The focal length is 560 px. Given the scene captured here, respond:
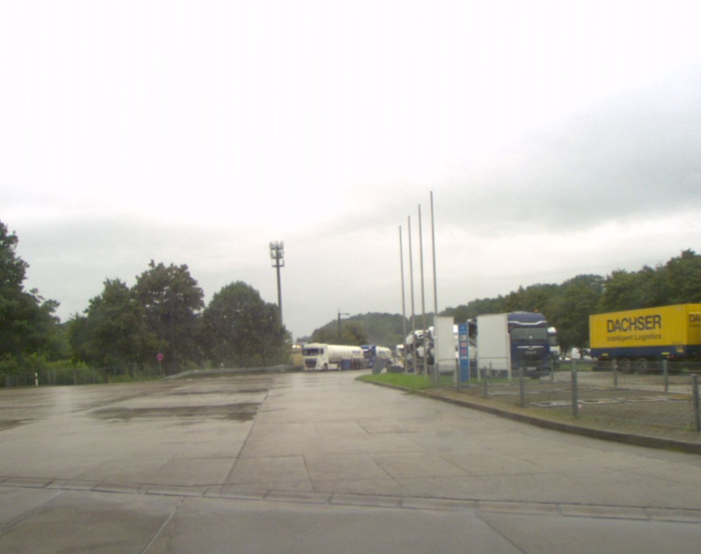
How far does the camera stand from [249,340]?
215 feet

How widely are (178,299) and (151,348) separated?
6.66 m

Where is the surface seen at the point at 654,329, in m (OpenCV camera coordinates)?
(17.45, 3.22, 34.26)

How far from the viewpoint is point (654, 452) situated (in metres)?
8.77

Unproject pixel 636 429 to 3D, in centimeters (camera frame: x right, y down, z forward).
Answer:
(509, 277, 1029)

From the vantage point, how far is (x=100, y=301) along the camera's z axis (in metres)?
52.8

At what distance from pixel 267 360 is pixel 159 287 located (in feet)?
60.2

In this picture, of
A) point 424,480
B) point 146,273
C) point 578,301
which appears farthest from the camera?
point 578,301

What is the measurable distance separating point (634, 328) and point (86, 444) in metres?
33.8

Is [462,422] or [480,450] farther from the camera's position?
[462,422]

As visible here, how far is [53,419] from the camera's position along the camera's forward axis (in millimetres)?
15775

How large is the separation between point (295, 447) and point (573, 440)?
513 cm

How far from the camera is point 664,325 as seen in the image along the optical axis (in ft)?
110

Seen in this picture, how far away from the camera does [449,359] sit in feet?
80.6

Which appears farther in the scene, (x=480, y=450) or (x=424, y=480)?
(x=480, y=450)

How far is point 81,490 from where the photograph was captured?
662cm

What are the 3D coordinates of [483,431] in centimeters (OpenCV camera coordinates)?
(276, 326, 1172)

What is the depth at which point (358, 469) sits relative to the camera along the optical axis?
314 inches

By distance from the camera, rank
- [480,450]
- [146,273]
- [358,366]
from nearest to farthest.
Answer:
[480,450]
[146,273]
[358,366]

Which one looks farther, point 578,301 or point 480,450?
point 578,301

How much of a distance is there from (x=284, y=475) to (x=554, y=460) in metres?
4.11

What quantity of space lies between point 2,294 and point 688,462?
44.7 m

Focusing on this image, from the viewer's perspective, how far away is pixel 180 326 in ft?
185
